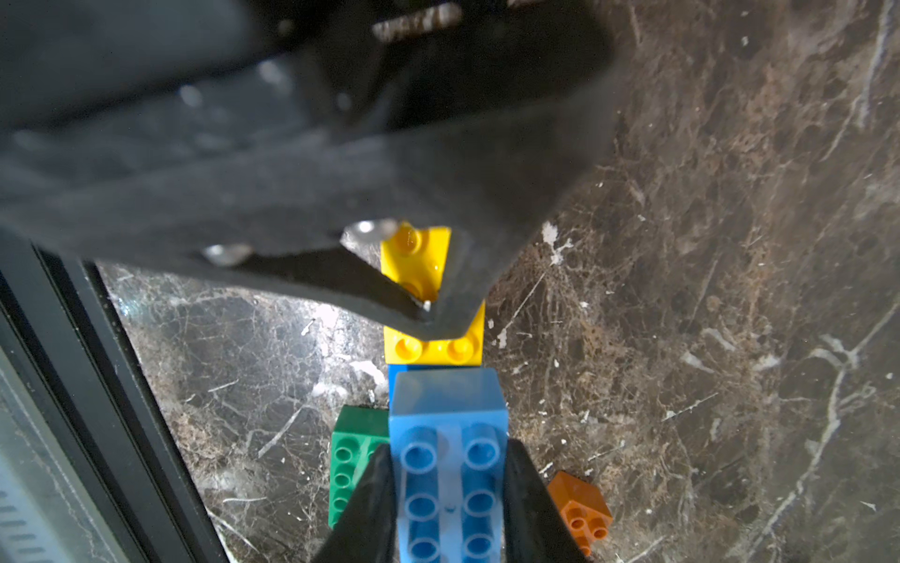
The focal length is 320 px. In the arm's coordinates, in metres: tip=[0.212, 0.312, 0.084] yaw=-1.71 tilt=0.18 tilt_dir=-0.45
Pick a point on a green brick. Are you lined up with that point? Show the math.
Green brick: pixel (361, 429)
Going straight down, the gripper lands at: (450, 461)
Gap right in the picture ≈ -0.043 m
Gap up in the picture ≈ -0.040 m, after correcting for the viewing angle (in raw pixels, the point is above the landing spot)
Picture right, in the arm's axes = (cos(yaw), sin(yaw)) = (cos(-1.71), sin(-1.71)) = (-0.139, -0.990)
Picture up, in the arm's axes = (-sin(yaw), cos(yaw)) = (0.990, -0.139)
Move = gap right * picture right + gap up * picture up = -0.043 * (-0.139, -0.990) + (-0.040) * (0.990, -0.139) = (-0.034, 0.048) m
Target = tip + move = (0.212, 0.312) + (-0.034, 0.048) = (0.178, 0.360) m
Distance to move = sqrt((-0.034)^2 + 0.048^2) = 0.059 m
Lined up (within 0.02 m)? 0.059 >= 0.02, so no
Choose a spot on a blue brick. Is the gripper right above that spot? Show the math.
Blue brick: pixel (448, 423)
Going straight down, the gripper lands at: (450, 461)
Gap right in the picture ≈ 0.000 m
Gap up in the picture ≈ 0.017 m
Picture right, in the arm's axes = (cos(yaw), sin(yaw)) = (cos(-1.71), sin(-1.71)) = (-0.139, -0.990)
Picture up, in the arm's axes = (-sin(yaw), cos(yaw)) = (0.990, -0.139)
Move = gap right * picture right + gap up * picture up = 0.000 * (-0.139, -0.990) + 0.017 * (0.990, -0.139) = (0.017, -0.002) m
Target = tip + move = (0.212, 0.312) + (0.017, -0.002) = (0.229, 0.310) m
Distance to move = sqrt(0.017^2 + (-0.002)^2) = 0.017 m
Lined up (within 0.02 m)? 0.017 < 0.02, so yes
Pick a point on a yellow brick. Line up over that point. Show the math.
Yellow brick: pixel (414, 253)
Going straight down, the gripper lands at: (450, 461)
Gap right in the picture ≈ -0.010 m
Gap up in the picture ≈ 0.057 m
Picture right, in the arm's axes = (cos(yaw), sin(yaw)) = (cos(-1.71), sin(-1.71)) = (-0.139, -0.990)
Picture up, in the arm's axes = (-sin(yaw), cos(yaw)) = (0.990, -0.139)
Move = gap right * picture right + gap up * picture up = -0.010 * (-0.139, -0.990) + 0.057 * (0.990, -0.139) = (0.058, 0.002) m
Target = tip + move = (0.212, 0.312) + (0.058, 0.002) = (0.270, 0.314) m
Distance to move = sqrt(0.058^2 + 0.002^2) = 0.058 m
Lined up before the move (within 0.02 m)? 0.058 >= 0.02, so no
